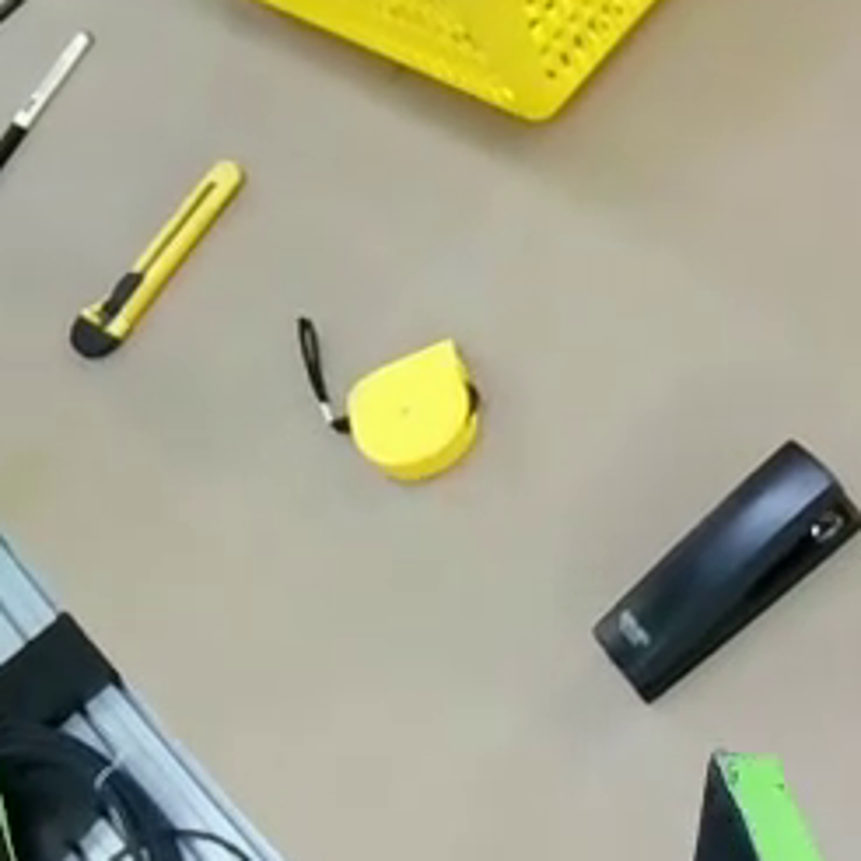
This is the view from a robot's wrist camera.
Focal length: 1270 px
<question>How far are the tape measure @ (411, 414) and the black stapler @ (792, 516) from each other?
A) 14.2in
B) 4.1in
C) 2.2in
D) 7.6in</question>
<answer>D) 7.6in</answer>
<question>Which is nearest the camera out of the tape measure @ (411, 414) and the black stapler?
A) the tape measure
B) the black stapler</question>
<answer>B) the black stapler</answer>
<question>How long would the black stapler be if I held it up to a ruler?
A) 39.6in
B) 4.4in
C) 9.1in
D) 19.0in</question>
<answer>B) 4.4in</answer>
